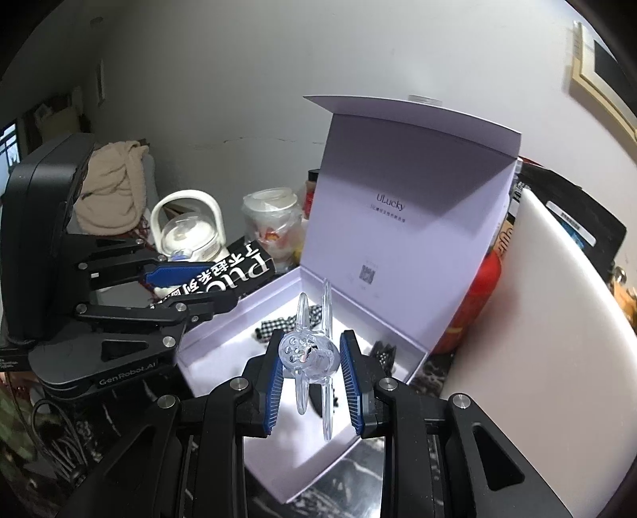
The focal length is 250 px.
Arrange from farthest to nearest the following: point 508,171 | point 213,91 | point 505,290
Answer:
point 213,91 → point 505,290 → point 508,171

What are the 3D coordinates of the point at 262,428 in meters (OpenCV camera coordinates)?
(-0.016, 0.047, 0.062)

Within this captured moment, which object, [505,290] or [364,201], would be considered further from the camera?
[364,201]

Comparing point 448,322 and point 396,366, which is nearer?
point 448,322

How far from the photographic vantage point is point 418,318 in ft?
0.83

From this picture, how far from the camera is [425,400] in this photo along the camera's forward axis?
0.07 m

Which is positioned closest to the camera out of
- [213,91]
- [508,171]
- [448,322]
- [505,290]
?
[508,171]

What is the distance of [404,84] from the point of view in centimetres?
31.5

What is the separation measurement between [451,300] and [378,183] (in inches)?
5.78

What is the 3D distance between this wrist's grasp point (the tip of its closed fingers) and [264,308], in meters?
0.24

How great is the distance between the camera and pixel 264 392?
74 mm

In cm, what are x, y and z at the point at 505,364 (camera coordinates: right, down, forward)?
(15.9, 7.7, 14.8)

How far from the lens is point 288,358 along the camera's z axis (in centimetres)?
10.5

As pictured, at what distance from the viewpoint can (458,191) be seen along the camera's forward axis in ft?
0.63

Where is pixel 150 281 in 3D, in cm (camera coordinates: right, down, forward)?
(-11.6, 0.7, 14.5)

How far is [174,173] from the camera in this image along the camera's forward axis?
855 mm

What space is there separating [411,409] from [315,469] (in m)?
0.22

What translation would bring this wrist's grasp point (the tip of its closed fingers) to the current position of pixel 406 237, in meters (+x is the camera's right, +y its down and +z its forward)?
(0.095, -0.073, 0.113)

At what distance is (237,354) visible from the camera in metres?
0.31

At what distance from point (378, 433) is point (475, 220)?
20.3 centimetres

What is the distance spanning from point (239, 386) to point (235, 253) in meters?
0.12

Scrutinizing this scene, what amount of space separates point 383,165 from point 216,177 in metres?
0.65

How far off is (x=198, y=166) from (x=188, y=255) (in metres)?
0.67

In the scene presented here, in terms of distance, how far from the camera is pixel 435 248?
0.727ft

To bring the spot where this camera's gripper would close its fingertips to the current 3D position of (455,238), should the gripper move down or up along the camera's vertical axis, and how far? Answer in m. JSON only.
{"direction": "up", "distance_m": 0.068}

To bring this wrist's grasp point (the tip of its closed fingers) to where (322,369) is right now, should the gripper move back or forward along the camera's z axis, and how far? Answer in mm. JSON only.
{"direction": "back", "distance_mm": 21}

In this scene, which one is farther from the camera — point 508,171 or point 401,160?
point 401,160
